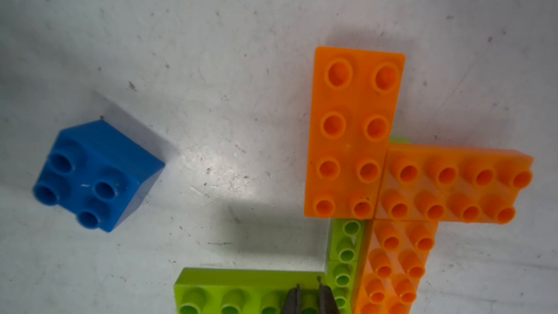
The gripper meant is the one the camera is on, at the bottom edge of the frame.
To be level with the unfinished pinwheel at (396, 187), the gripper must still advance 2.1 cm.
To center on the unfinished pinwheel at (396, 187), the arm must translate right.
